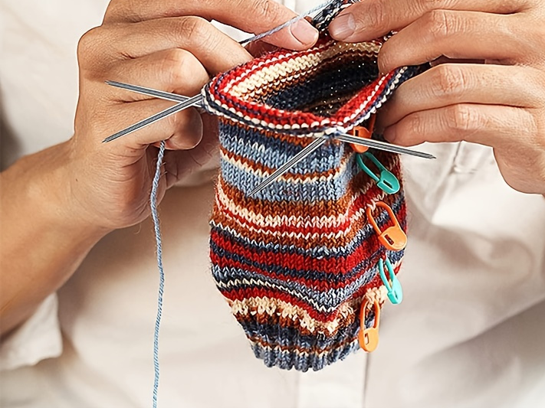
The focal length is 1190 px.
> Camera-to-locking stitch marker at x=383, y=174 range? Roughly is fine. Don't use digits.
Fifty-two centimetres
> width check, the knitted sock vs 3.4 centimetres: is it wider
Yes
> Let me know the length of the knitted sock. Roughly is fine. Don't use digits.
Fourteen centimetres
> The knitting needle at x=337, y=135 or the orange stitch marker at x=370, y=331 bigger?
The knitting needle
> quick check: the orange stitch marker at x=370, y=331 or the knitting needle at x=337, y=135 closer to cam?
The knitting needle
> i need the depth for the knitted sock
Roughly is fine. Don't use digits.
Fifty-one centimetres
